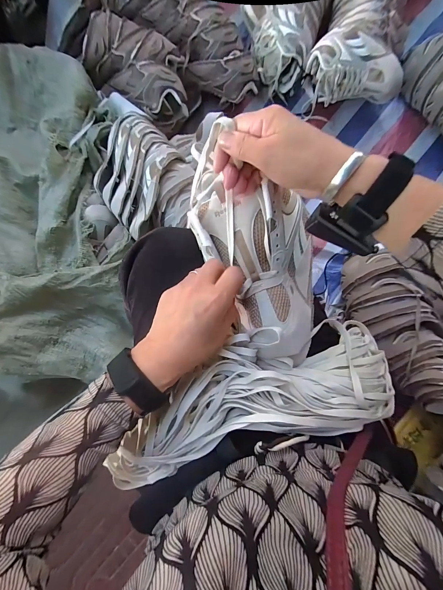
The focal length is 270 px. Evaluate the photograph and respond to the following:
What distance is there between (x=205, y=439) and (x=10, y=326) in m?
0.47

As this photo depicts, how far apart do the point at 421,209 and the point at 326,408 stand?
8.21 inches

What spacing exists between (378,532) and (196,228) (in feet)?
0.98

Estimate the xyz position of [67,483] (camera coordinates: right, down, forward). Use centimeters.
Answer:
(-12.1, 14.9, 21.0)

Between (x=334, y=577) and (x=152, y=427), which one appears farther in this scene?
(x=152, y=427)

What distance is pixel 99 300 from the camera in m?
0.60

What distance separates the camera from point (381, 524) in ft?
0.51

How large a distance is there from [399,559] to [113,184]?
684mm

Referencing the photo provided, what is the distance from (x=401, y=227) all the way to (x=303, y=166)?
0.314ft

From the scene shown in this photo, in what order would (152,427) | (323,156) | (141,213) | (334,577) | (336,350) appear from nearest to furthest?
1. (334,577)
2. (323,156)
3. (152,427)
4. (336,350)
5. (141,213)

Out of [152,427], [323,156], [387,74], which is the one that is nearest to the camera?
[323,156]

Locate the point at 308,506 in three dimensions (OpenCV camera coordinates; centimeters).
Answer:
(6.0, 14.7, 18.5)

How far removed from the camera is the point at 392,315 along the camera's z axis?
26.09 inches

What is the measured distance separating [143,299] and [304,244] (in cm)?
22.3

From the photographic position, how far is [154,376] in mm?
242

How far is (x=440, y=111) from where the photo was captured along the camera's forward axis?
2.496ft

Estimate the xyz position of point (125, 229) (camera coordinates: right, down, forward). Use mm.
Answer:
(-223, -152, 620)

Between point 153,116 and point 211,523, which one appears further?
point 153,116

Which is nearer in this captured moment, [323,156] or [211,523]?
[211,523]

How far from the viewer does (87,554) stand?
40.9 centimetres

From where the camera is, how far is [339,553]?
0.507 feet

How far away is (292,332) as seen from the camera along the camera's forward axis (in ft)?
0.99

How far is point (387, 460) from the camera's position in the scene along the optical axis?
0.31 metres
